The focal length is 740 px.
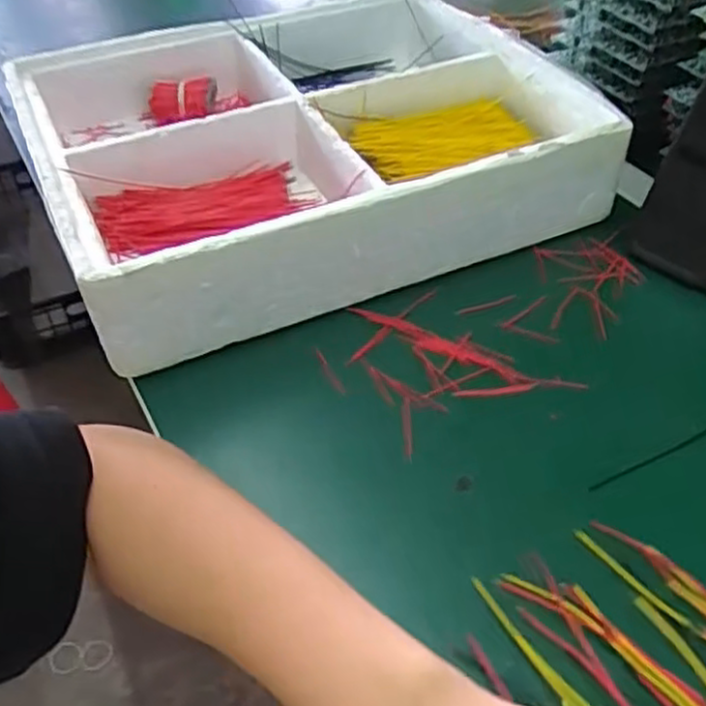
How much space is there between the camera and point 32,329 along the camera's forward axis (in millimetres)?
1612

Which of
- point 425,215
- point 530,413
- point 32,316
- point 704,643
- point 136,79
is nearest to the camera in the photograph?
point 704,643

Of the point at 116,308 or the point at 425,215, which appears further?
the point at 425,215

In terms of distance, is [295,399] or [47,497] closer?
[47,497]

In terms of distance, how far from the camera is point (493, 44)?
2.075ft

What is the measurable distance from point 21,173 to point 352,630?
2.159m

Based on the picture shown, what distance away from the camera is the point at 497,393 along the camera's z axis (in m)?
0.441

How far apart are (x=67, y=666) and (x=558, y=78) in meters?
1.050

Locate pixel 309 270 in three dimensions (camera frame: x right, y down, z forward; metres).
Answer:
(-0.027, -0.052, 0.472)

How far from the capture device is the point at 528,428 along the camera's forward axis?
1.371ft

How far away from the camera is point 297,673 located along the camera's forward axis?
0.895 ft

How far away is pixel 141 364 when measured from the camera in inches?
18.05

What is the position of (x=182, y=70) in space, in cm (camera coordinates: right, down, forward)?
(-14.8, -24.6, 66.5)

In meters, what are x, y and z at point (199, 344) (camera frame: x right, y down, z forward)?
(-0.096, -0.005, 0.471)

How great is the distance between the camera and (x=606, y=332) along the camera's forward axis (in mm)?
476

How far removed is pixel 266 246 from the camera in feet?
1.460

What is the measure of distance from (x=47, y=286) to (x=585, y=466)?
1834mm

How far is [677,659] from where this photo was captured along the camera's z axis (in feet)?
1.012

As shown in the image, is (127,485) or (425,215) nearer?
(127,485)

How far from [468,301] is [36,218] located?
1809mm

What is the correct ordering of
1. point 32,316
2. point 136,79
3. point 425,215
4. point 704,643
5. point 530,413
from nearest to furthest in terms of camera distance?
point 704,643 → point 530,413 → point 425,215 → point 136,79 → point 32,316

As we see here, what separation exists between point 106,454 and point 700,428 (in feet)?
1.051

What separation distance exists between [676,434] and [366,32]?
501 millimetres
